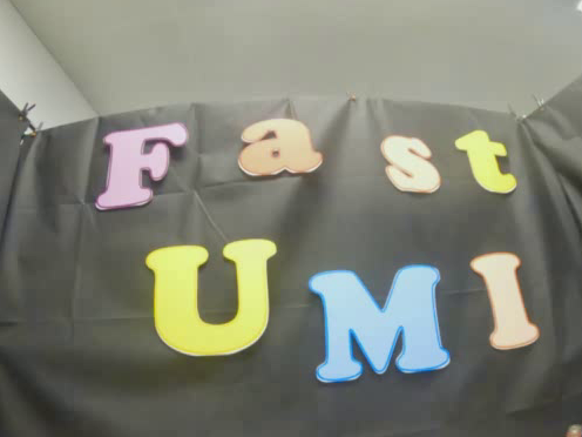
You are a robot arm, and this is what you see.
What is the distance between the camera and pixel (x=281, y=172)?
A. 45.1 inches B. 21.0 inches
A

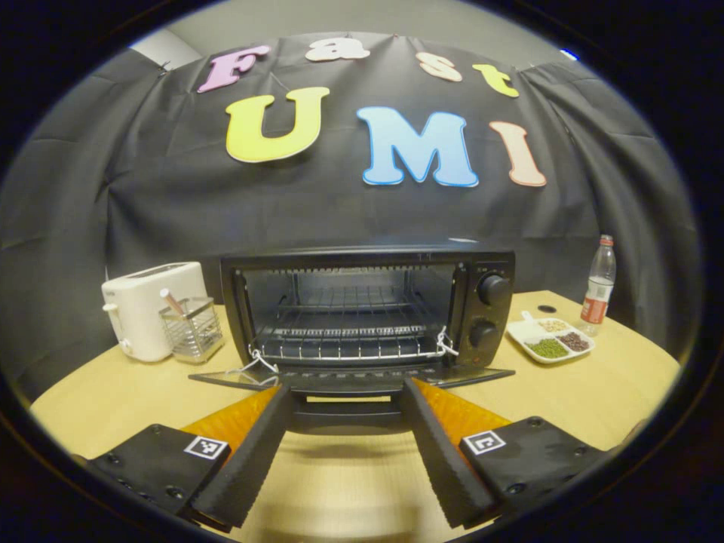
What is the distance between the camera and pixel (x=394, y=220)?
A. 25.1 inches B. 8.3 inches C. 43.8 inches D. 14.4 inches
A

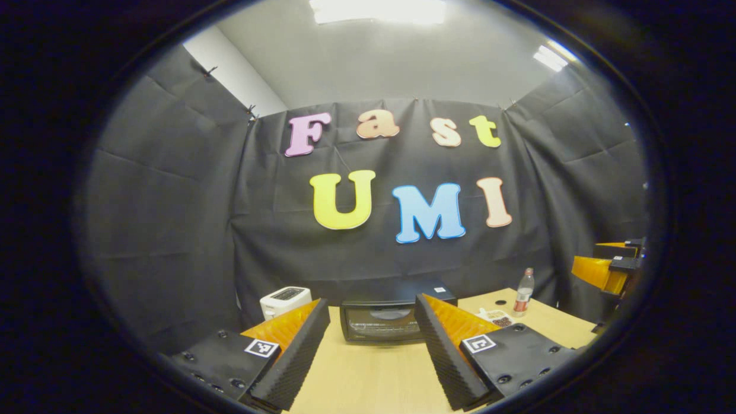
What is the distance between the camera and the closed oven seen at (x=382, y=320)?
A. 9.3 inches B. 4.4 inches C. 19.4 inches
C

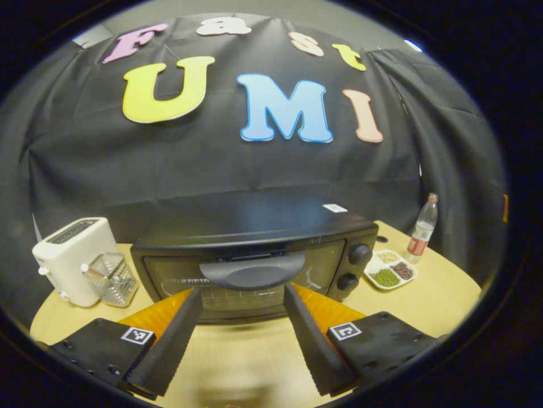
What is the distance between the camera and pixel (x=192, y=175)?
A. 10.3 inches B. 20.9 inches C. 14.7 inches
B

